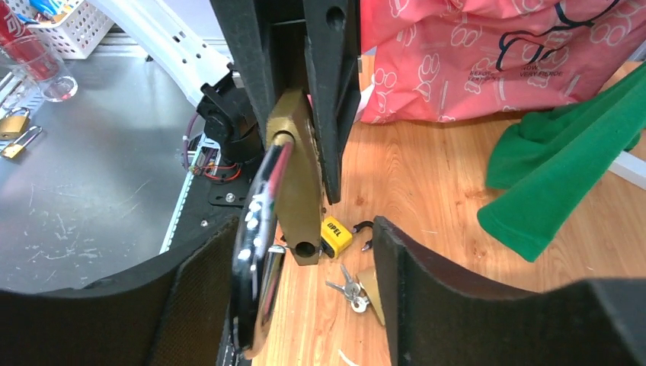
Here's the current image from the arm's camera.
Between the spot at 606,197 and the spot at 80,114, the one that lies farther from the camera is the spot at 80,114.
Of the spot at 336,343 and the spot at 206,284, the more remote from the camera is the spot at 336,343.
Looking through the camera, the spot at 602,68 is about 46.3 centimetres away.
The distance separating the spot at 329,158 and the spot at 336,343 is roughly 29.7 centimetres.
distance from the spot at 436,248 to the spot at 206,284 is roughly 38.4 centimetres
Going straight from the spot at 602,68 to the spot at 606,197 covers 18.5 centimetres.
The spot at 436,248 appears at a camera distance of 43.3 centimetres.
